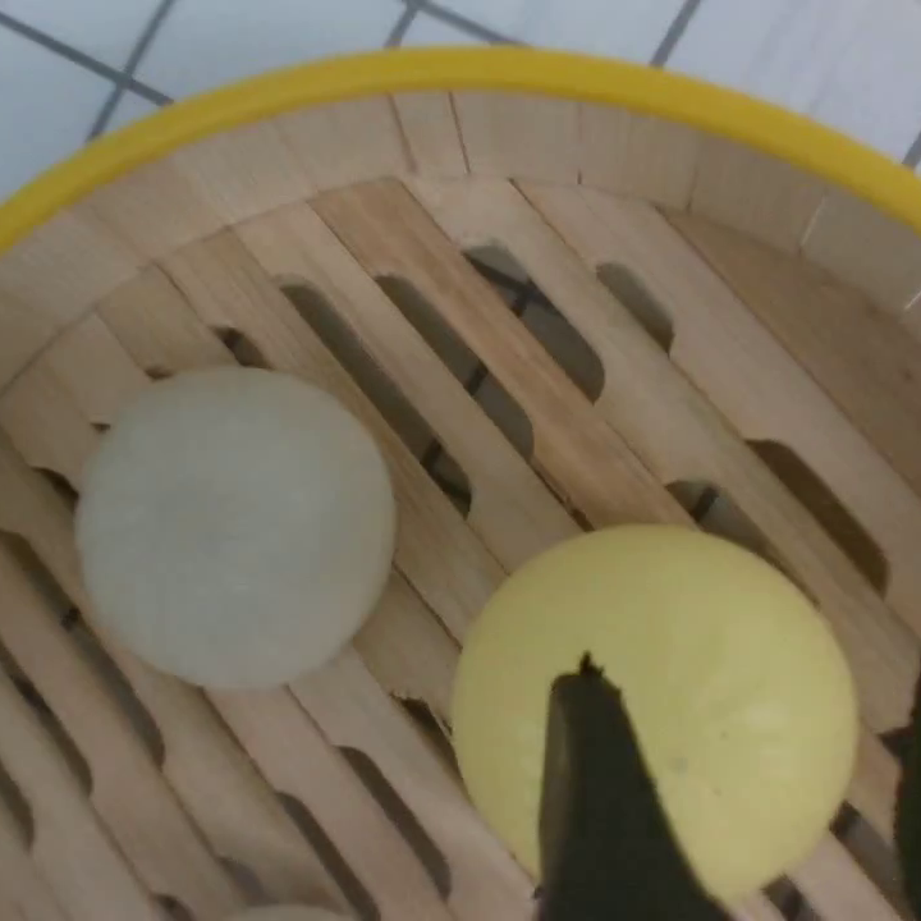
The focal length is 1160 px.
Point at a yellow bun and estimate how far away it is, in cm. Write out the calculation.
Position in the image: (696, 624)
Edges: (457, 679), (856, 735)
Apparent size = √((856 - 457)² + (735 - 679)²) = 403 px
True size ≈ 5.5 cm
Distance = focal length × true size / apparent size = 1160 × 5.5 / 403 = 15.8 cm
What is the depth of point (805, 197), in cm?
16.4
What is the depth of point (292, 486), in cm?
17.4
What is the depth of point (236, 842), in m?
0.20
